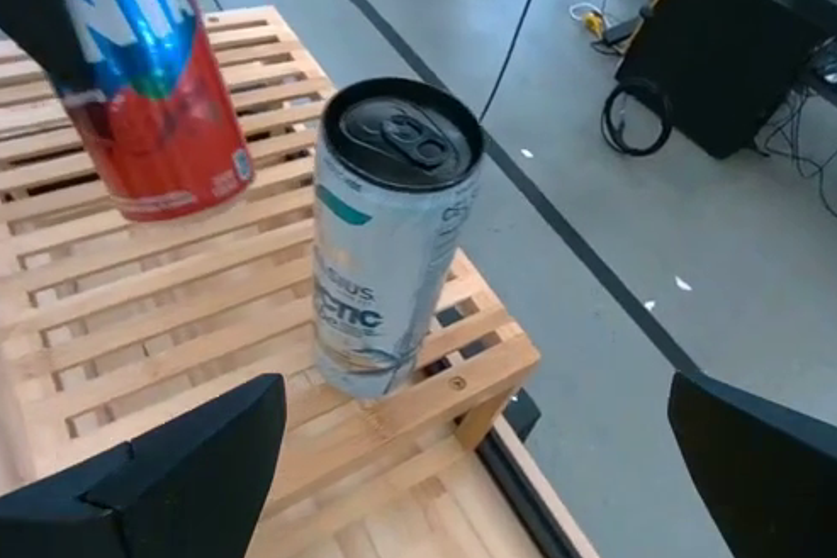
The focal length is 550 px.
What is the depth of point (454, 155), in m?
0.18
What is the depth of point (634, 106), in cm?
228.4
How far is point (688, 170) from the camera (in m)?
2.14
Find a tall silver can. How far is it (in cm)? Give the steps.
Location: (387, 245)
Opposite edges: (314, 230), (455, 249)
Size in the image = √((455 − 314)² + (249 − 230)²) = 142 px
Real size ≈ 5.2 cm
Depth = focal length × real size ÷ size in the image = 550 × 5.2 ÷ 142 = 20.1 cm
